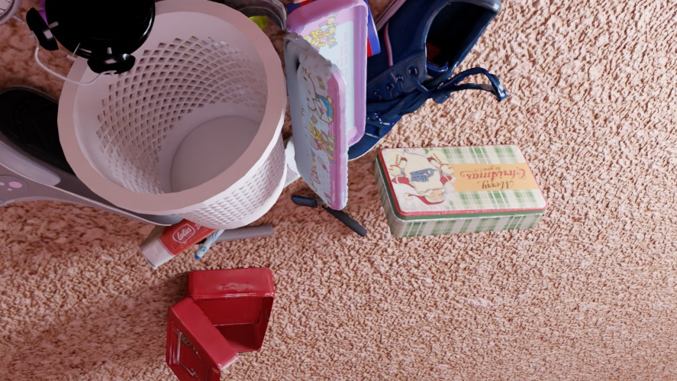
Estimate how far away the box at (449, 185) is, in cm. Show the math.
Edges: (379, 195), (537, 185)
Real size ≈ 20.1 cm
Apparent size = √((537 - 379)² + (195 - 185)²) = 158 px
Focal length ≈ 700 px
Distance = focal length · real size / apparent size = 700 · 20.1 / 158 = 89.1 cm
